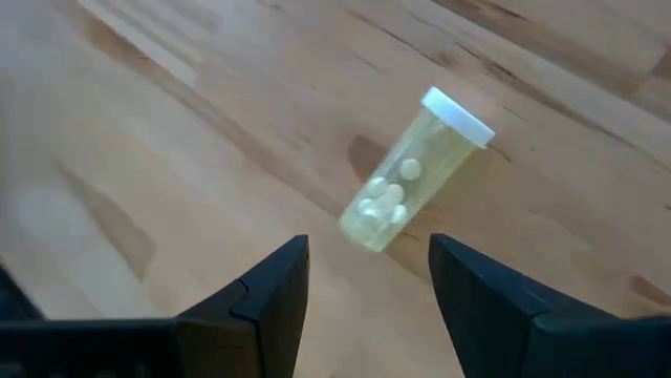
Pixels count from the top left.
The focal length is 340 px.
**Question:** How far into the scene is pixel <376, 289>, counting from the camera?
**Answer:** 0.154 m.

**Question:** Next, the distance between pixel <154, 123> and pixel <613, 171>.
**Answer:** 0.217 m.

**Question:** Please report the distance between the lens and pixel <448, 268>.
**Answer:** 0.090 m.

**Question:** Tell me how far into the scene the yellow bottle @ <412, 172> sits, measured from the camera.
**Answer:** 0.132 m.

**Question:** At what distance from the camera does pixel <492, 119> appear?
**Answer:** 0.127 m.

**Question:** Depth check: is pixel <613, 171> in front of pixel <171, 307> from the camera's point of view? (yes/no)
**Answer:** Yes.

